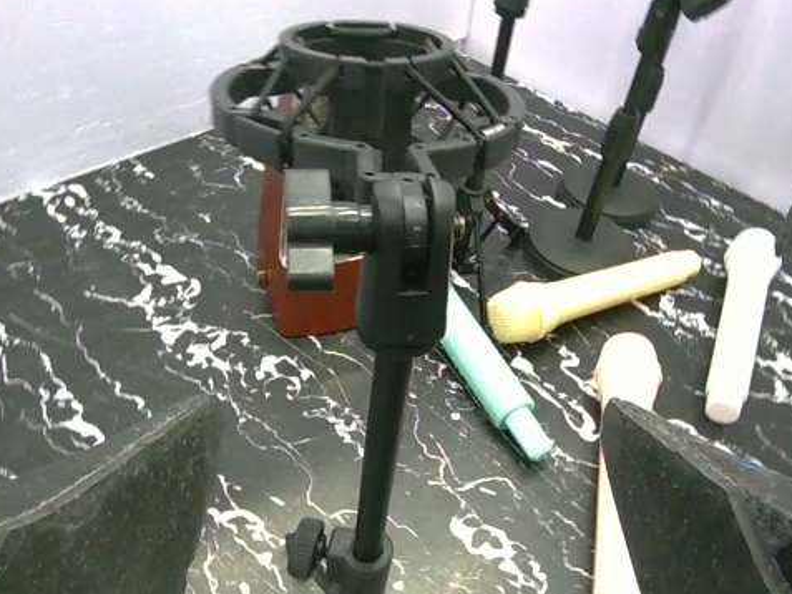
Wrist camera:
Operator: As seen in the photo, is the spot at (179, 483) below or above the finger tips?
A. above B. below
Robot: B
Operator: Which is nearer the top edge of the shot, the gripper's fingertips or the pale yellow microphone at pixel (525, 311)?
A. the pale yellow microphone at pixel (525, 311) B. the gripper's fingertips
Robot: A
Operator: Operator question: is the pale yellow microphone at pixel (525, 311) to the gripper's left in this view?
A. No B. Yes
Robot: A
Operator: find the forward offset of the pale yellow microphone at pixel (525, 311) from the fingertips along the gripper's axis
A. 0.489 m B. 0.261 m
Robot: B
